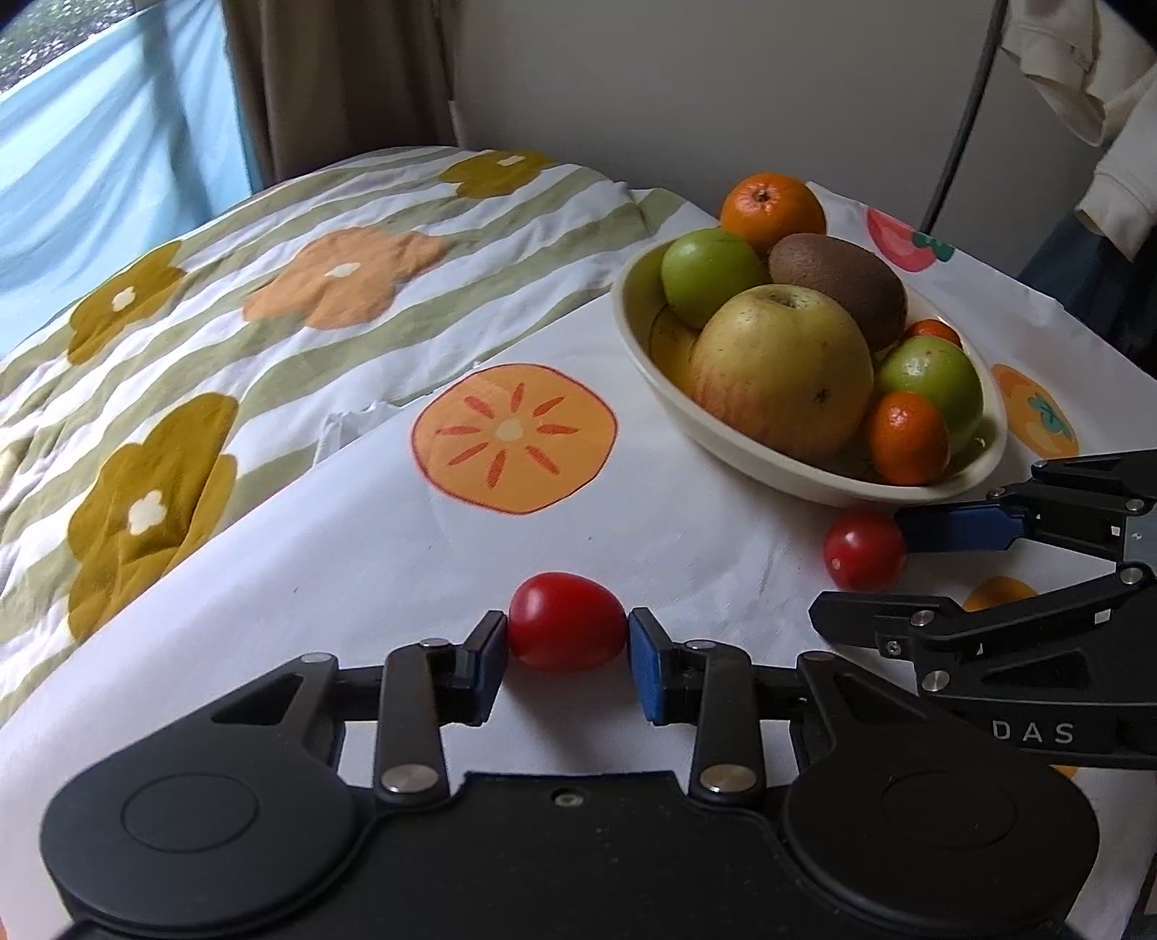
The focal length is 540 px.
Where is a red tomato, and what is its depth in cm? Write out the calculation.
Location: (568, 625)
Opposite edges: (567, 573), (567, 670)
Apparent size = 670 - 573 = 97 px
True size ≈ 2.7 cm
Distance = focal length · true size / apparent size = 540 · 2.7 / 97 = 15.0 cm
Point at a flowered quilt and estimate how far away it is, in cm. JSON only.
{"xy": [182, 392], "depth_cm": 50.2}
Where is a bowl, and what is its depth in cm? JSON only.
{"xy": [636, 295], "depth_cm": 23.6}
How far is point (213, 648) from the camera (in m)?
0.16
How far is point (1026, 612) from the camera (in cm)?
9.1
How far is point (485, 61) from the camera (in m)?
0.94
